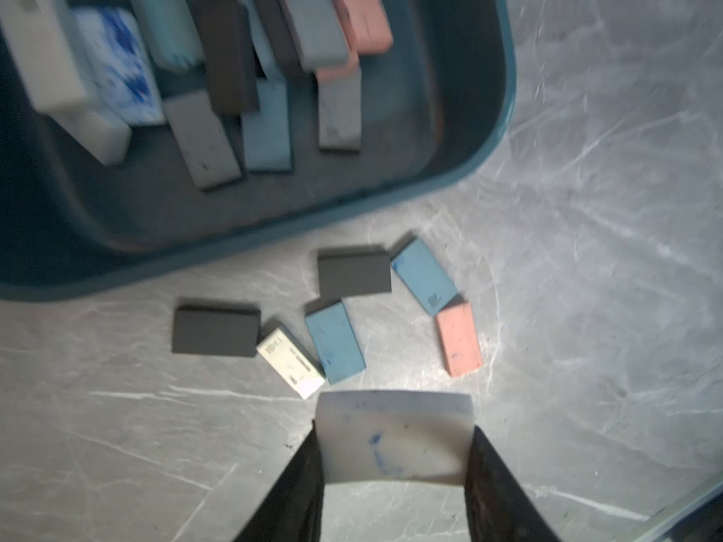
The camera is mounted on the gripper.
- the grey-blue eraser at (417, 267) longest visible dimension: 0.04 m
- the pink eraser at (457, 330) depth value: 0.21 m
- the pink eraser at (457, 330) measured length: 0.04 m
